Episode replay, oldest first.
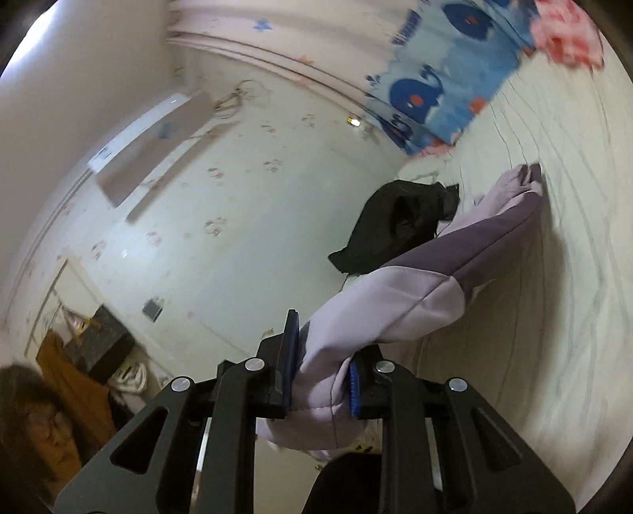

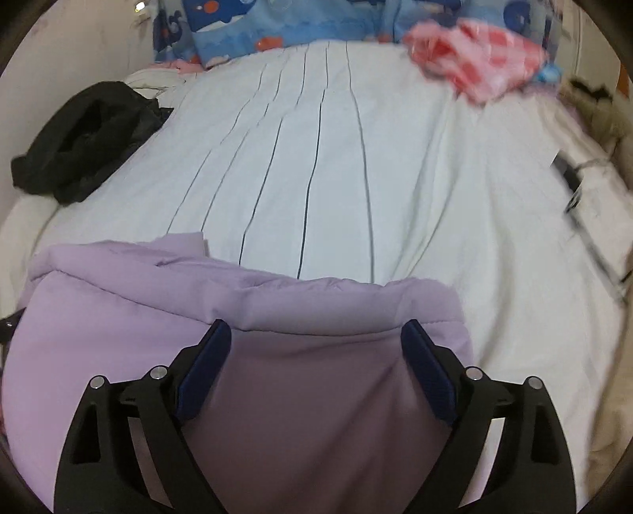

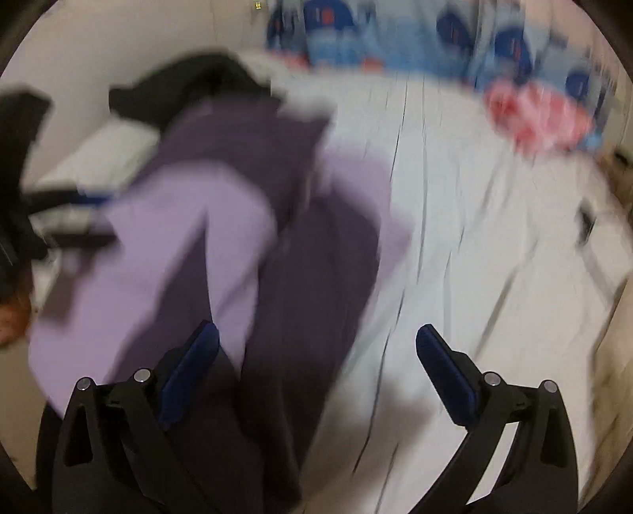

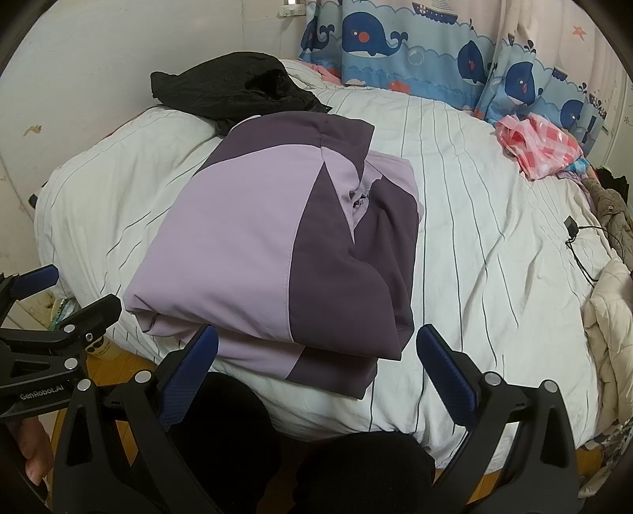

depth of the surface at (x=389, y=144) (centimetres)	58
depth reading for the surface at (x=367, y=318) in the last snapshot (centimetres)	16
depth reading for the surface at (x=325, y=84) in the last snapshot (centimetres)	85
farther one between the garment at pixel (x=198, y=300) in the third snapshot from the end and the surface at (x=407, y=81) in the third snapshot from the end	surface at (x=407, y=81) in the third snapshot from the end
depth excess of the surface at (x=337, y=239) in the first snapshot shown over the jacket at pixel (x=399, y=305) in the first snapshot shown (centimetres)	124
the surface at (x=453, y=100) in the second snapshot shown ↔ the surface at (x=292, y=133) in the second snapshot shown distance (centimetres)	29
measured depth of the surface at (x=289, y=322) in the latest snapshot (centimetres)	16
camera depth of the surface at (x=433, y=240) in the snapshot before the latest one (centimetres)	28
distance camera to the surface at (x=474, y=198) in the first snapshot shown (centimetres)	64
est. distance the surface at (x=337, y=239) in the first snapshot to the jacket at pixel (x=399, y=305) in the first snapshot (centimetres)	125
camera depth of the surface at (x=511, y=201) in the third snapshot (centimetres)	30
